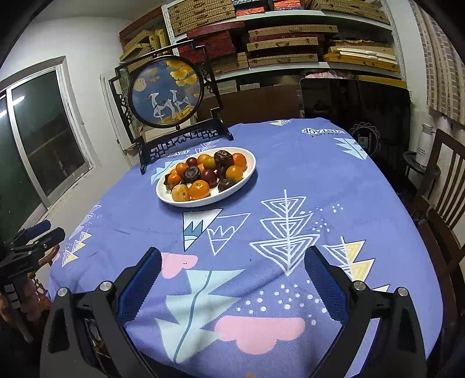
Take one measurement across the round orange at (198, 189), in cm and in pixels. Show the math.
Real size ≈ 4.5 cm
Opposite edges: (188, 192), (209, 186)
Size in the image = √((209 - 188)² + (192 - 186)²) = 22 px
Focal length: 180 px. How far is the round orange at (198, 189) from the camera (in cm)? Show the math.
Distance = focal length · real size / size in the image = 180 · 4.5 / 22 = 36.8 cm
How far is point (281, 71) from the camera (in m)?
1.107
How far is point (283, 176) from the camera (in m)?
0.395
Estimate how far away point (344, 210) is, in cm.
26.5
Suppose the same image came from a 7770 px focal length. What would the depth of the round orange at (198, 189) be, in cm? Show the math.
Distance = focal length · real size / size in the image = 7770 · 4.5 / 22 = 1589.3 cm
